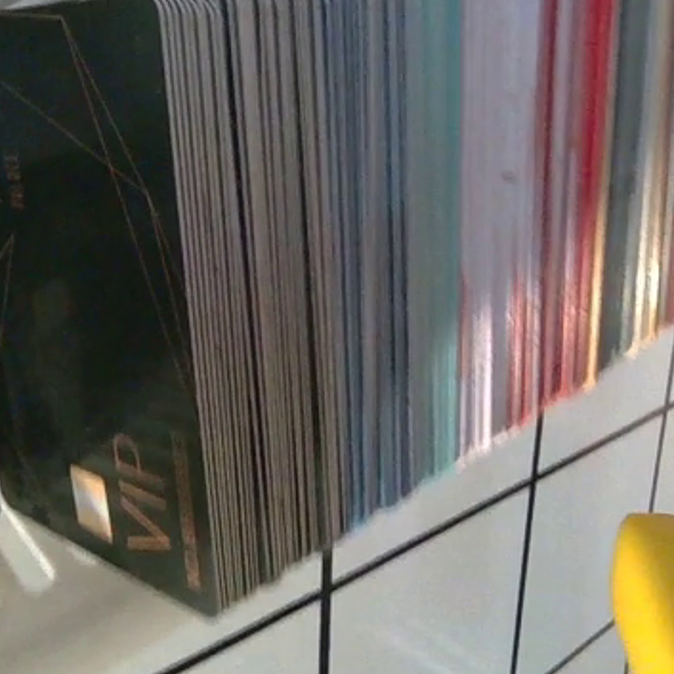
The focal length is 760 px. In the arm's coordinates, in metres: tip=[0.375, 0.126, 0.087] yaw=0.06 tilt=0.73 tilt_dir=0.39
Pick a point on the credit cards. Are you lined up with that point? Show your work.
Credit cards: pixel (415, 235)
Spot straight below the gripper: (219, 519)
Offset right in the picture ≈ 0.036 m
Offset up in the picture ≈ 0.035 m
Picture right, in the arm's axes = (cos(yaw), sin(yaw)) = (cos(0.06), sin(0.06)) = (0.998, 0.060)
Picture up, in the arm's axes = (-sin(yaw), cos(yaw)) = (-0.060, 0.998)
Move = offset right · picture right + offset up · picture up = 0.036 · (0.998, 0.060) + 0.035 · (-0.060, 0.998) = (0.034, 0.037) m
Goal = tip + move = (0.375, 0.126) + (0.034, 0.037) = (0.409, 0.163) m
Distance to move = √(0.034² + 0.037²) = 0.050 m
Lined up (within 0.02 m)? 0.050 ≥ 0.02, so no
